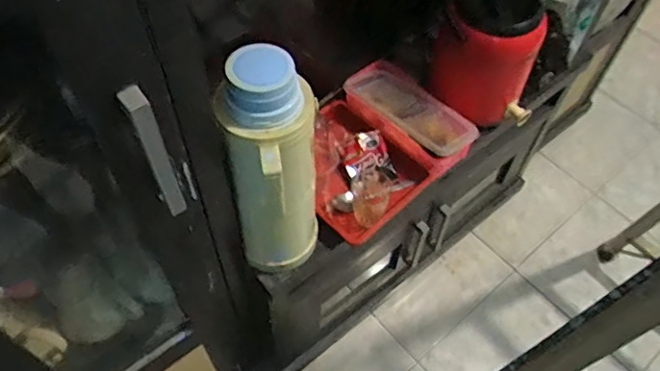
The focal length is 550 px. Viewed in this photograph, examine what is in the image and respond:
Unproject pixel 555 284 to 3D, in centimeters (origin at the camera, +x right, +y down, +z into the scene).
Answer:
(65.7, 29.0, 160.6)

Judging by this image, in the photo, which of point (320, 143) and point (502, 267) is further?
point (502, 267)

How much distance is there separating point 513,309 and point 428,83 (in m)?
0.716

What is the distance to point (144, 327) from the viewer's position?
906mm

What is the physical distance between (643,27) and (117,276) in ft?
6.840

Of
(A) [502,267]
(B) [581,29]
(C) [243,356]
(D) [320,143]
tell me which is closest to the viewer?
(D) [320,143]

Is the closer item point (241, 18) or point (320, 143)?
point (320, 143)

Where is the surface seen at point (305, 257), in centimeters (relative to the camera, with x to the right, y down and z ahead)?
(-4.1, 11.9, 91.4)

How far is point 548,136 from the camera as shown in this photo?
1.828m

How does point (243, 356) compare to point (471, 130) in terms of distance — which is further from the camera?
point (243, 356)

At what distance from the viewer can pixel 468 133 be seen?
1009 millimetres

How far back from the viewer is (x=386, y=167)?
3.322ft

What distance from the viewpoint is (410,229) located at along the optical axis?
1.295 meters

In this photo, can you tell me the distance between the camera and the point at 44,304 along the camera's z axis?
0.847 meters

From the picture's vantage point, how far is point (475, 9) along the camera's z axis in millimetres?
1009

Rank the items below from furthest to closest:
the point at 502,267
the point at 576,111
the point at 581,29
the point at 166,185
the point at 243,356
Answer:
1. the point at 576,111
2. the point at 502,267
3. the point at 243,356
4. the point at 581,29
5. the point at 166,185

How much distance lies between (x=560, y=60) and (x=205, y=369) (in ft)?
3.230

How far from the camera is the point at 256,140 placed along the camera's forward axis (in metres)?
0.645

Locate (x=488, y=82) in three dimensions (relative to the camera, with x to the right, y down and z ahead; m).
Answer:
(0.314, -0.205, 1.094)

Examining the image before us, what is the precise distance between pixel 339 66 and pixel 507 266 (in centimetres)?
86.0

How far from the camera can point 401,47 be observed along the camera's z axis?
4.040 ft

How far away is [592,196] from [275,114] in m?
1.456

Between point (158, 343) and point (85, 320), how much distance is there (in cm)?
12.2
